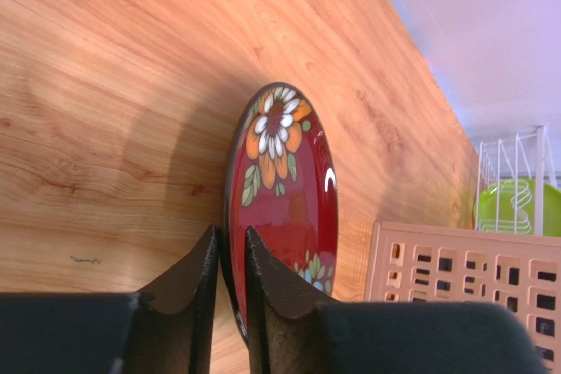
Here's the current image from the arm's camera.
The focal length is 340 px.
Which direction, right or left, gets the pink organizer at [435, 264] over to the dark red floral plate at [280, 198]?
Left
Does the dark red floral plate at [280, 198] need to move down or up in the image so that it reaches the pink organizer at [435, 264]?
Down
